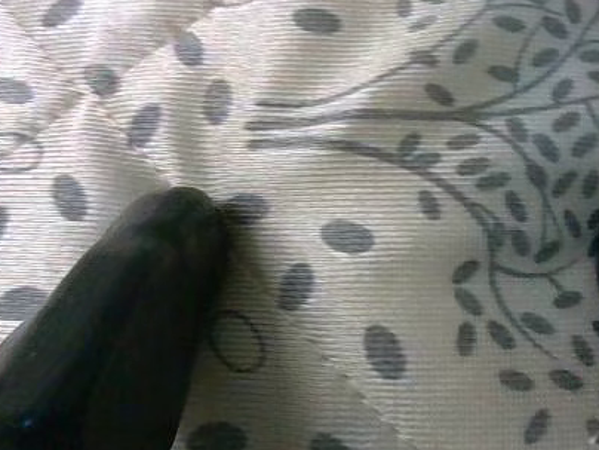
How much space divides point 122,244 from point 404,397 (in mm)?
43

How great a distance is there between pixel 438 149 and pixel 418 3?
0.029 m

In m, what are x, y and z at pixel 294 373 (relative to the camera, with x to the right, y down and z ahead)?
(0.000, 0.022, 0.091)

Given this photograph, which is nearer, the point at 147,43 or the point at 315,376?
the point at 315,376

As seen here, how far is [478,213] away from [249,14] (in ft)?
0.186

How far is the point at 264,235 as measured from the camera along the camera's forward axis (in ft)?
0.320

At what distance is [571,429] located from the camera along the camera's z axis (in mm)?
81

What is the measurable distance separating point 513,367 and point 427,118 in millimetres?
41

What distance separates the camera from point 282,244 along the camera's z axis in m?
0.096

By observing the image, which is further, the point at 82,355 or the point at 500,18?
the point at 500,18

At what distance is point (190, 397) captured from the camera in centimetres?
9.4

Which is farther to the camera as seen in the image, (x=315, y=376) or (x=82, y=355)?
(x=315, y=376)

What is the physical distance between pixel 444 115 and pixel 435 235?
21 mm

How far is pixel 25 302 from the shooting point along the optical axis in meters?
0.102

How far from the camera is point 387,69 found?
0.102m

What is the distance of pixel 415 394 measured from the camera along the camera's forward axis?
8.4cm

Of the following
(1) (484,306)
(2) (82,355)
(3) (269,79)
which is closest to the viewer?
(2) (82,355)

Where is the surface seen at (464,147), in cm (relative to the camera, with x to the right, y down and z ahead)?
(2.7, -1.2, 9.5)

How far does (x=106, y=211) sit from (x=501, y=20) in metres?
0.075

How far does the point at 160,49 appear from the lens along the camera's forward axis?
0.114 metres

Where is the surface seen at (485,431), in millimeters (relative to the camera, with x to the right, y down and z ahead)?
(25, 28, 81)

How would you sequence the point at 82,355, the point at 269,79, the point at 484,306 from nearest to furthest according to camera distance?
the point at 82,355 < the point at 484,306 < the point at 269,79

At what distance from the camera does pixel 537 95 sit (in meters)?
0.095
